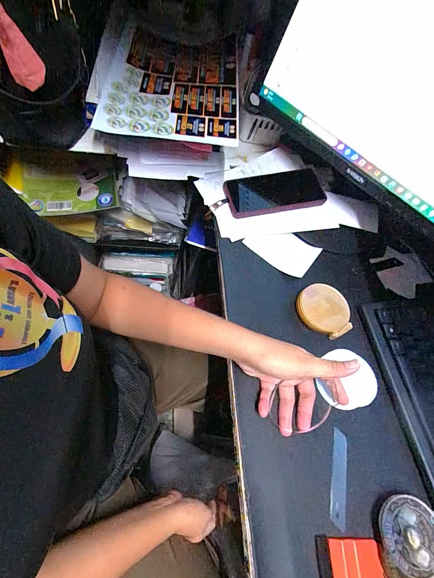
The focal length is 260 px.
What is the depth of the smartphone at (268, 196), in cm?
46.9
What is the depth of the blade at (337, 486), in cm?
31.7
